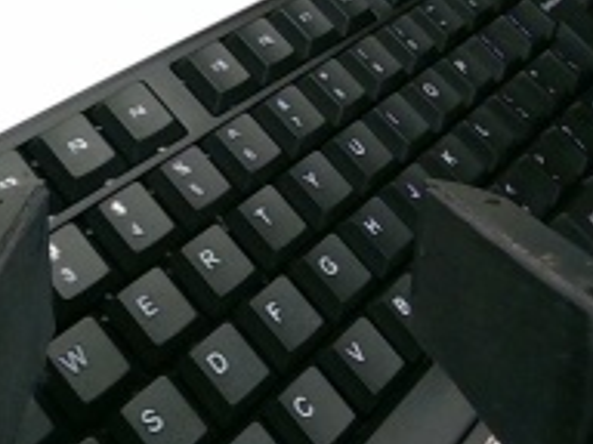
Prompt: Guess how far the point at column 233, row 423 is from the lens.
Response: Roughly 14.2 centimetres.

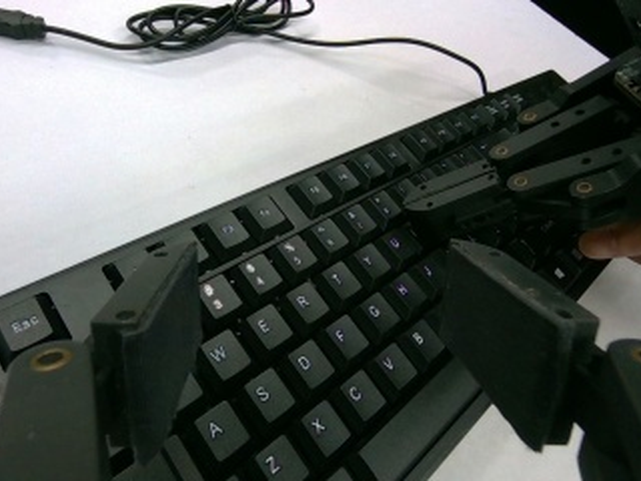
Prompt: Guess how far the point at column 97, row 151 is from the lens.
Response: Roughly 19.5 centimetres.

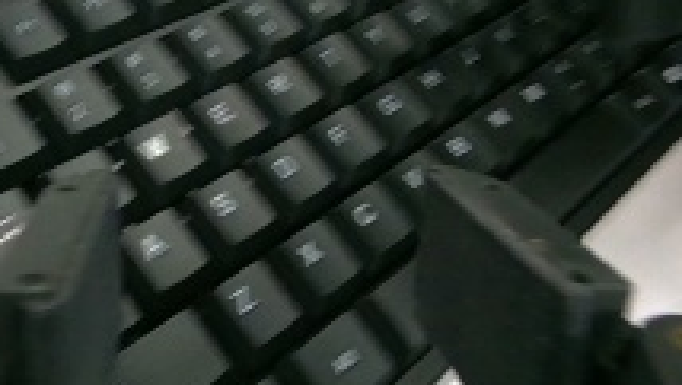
Prompt: Guess how far the point at column 180, row 182 is from the lens.
Response: Roughly 14.4 centimetres.

